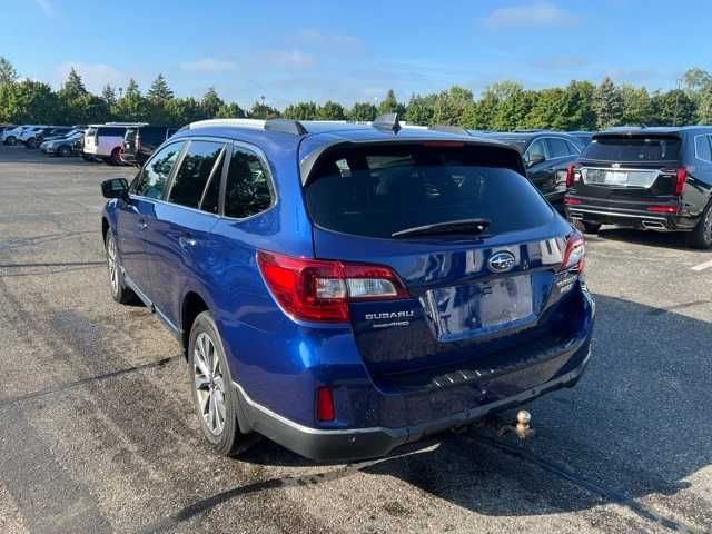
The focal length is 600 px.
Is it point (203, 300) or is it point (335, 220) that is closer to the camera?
point (335, 220)

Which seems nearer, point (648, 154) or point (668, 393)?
point (668, 393)

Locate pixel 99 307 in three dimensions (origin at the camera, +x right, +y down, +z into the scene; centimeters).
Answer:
(-252, 40, 593)

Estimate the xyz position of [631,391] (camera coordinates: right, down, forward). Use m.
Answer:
(1.88, 0.85, 4.12)

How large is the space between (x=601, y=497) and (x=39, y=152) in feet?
151

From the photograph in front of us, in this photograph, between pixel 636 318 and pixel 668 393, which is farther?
pixel 636 318

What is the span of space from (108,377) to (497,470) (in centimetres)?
277

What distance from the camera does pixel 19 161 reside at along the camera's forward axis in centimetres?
3136

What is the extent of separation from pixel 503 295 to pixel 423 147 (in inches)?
32.7

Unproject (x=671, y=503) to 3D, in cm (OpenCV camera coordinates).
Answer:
(151, 113, 289)

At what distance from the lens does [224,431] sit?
313 centimetres

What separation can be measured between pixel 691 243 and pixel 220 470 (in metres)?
8.45

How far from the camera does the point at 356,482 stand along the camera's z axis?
3068mm

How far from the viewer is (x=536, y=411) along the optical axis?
381 centimetres

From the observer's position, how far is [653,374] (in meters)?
4.41

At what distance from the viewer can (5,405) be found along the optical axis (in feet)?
12.6

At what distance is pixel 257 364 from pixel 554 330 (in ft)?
5.11

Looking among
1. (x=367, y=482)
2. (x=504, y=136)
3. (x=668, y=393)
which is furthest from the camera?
(x=504, y=136)

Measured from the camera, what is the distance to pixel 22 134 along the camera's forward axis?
162 feet

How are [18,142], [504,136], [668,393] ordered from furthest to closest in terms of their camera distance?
1. [18,142]
2. [504,136]
3. [668,393]

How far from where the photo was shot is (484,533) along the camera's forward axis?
2.68 m

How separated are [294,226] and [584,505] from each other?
1901mm

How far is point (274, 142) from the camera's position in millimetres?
3037
